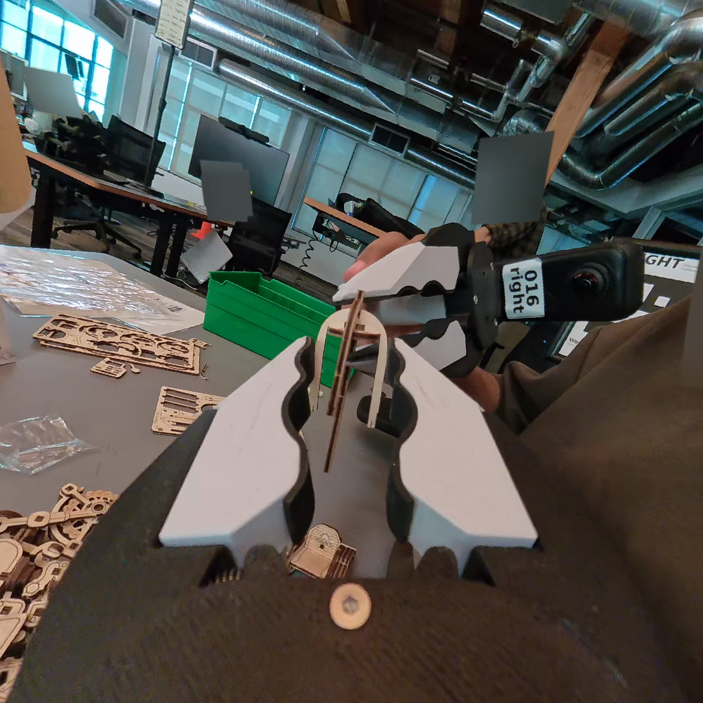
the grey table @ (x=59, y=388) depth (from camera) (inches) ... 13.3
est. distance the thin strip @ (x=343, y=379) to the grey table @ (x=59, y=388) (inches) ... 13.4
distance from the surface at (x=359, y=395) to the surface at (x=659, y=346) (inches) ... 17.4
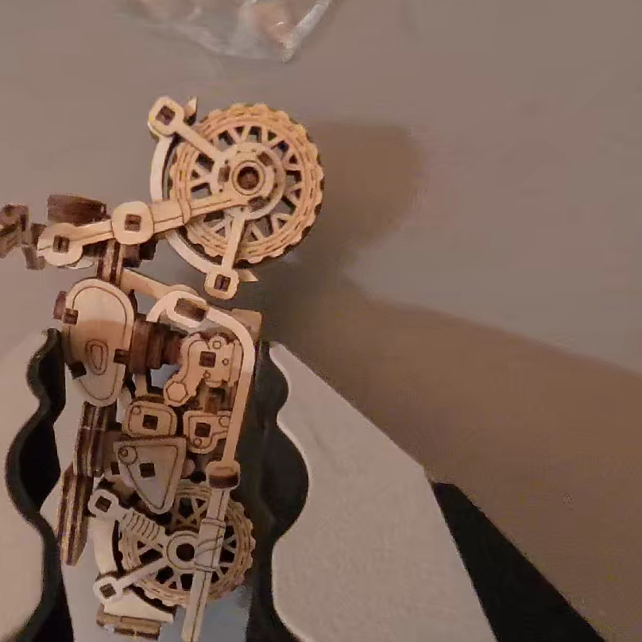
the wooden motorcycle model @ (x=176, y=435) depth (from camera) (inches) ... 5.3
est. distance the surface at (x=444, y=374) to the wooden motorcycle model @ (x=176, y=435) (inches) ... 3.2
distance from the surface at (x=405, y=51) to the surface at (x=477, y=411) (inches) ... 4.3
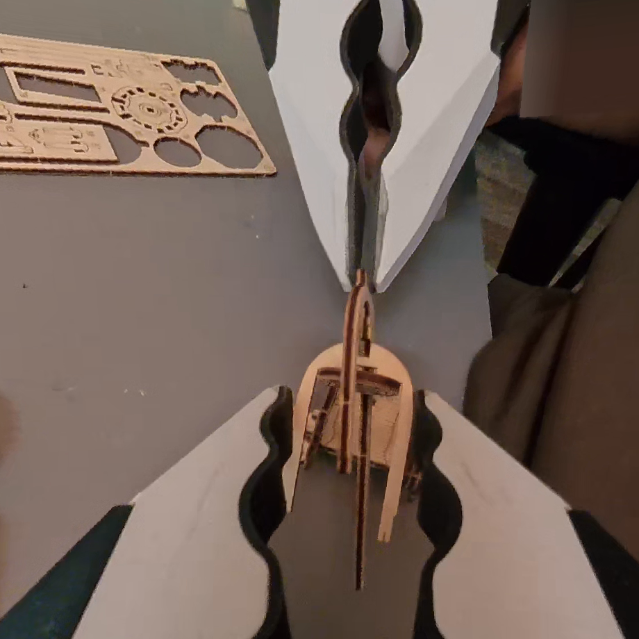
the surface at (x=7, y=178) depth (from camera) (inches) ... 10.0
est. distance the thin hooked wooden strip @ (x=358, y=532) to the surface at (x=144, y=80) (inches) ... 10.7
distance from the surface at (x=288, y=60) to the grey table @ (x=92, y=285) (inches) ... 4.5
